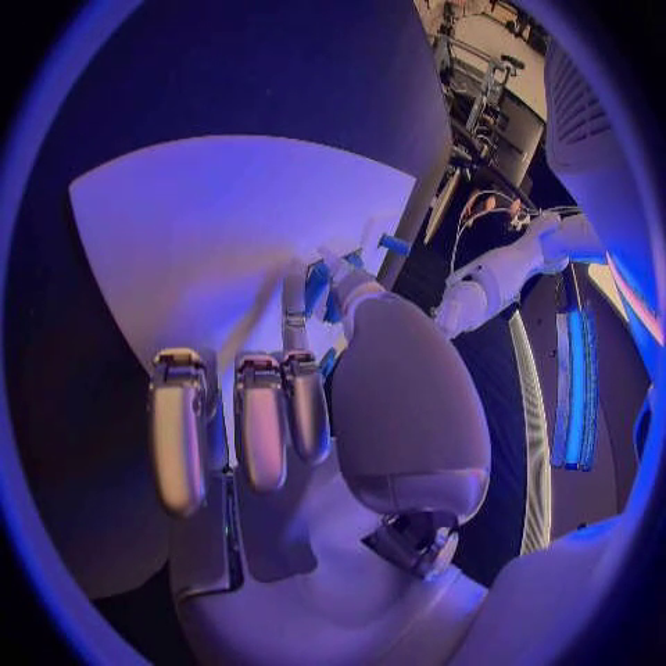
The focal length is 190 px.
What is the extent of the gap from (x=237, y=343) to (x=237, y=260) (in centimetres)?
5.4

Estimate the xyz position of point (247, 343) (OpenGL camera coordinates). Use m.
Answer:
(-0.062, -0.007, -0.139)

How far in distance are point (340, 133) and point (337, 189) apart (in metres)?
0.035

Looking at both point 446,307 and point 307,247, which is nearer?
point 307,247

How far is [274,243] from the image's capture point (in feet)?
0.360

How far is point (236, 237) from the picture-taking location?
8.6cm

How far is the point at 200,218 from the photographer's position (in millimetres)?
64

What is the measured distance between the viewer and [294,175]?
0.093 meters

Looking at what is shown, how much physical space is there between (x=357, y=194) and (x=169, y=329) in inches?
6.55

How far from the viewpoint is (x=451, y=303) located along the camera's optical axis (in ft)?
1.132

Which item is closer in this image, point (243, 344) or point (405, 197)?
point (243, 344)

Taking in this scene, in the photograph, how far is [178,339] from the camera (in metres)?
0.082

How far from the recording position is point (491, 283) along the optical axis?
0.311m

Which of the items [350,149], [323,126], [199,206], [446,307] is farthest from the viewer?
[446,307]

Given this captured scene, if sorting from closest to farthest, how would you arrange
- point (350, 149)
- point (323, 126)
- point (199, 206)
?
1. point (199, 206)
2. point (323, 126)
3. point (350, 149)

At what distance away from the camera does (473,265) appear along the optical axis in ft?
1.117

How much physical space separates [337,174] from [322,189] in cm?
1.8

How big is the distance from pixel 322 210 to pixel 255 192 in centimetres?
6.1

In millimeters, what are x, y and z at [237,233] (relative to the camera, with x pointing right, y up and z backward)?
(-46, 41, -85)

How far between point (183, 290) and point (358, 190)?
0.153 metres

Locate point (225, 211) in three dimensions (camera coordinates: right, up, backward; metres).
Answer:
(-0.048, 0.045, -0.073)

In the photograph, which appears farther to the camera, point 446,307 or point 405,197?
point 446,307

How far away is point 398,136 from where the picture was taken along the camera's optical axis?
0.152m
